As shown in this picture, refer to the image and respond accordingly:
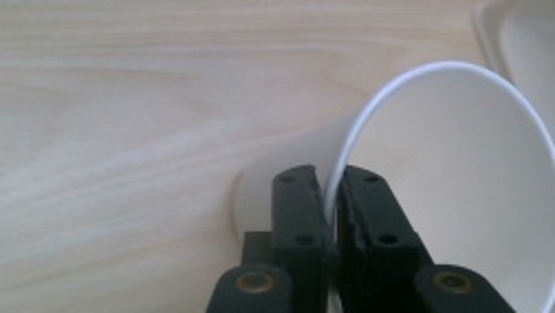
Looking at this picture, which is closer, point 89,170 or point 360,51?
point 89,170

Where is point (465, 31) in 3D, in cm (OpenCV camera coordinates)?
(10.5, -6.9, 26.8)

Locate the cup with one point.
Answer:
(459, 186)

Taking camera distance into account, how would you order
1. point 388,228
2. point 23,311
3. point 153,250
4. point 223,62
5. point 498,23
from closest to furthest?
point 388,228, point 23,311, point 153,250, point 223,62, point 498,23

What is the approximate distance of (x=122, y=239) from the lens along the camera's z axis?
0.179 m

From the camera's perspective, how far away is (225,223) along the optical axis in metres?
0.194

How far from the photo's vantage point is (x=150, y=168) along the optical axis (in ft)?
0.619

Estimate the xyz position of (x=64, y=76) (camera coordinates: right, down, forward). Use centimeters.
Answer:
(-8.2, -3.1, 18.5)

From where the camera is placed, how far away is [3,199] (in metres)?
0.168

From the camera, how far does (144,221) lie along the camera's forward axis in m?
0.183

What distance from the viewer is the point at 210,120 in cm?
20.2

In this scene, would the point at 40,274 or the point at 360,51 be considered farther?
the point at 360,51

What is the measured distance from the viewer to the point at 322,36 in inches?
9.11

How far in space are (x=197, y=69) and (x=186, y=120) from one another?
0.023 metres

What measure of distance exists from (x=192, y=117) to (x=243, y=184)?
3.5 centimetres

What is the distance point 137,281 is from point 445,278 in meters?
0.133

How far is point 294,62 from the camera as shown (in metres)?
0.222

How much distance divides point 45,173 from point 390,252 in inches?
5.59
